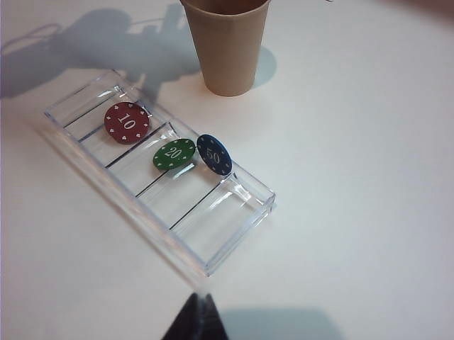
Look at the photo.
From the camera's viewpoint, is the chip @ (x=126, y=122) to the left of the gripper?
yep
Answer right or left: where is the cup relative to the chip in the photo?
right
To get the cup to the chip, which way does it have to go in the frame: down or up?
down
gripper goes 0.1 meters forward, fingertips short of the cup?
yep
